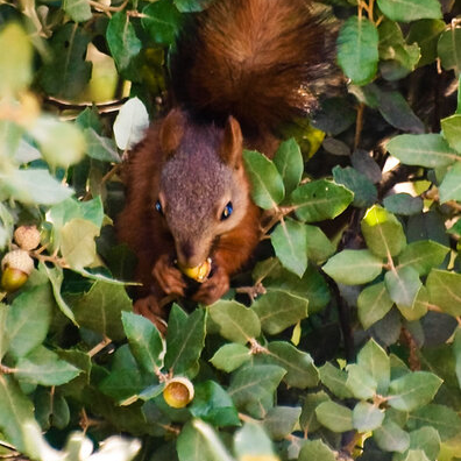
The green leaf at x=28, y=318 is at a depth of 62.2 cm.
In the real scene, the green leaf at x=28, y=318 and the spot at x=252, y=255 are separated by 19.5 cm, point to point.
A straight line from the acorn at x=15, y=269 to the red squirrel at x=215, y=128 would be 21.2 cm long.
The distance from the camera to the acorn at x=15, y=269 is 62.8 cm.
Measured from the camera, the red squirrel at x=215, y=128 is 81.7 cm away.
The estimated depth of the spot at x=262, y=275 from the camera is 71.3 cm.
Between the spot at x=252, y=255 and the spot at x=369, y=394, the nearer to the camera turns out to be the spot at x=369, y=394.
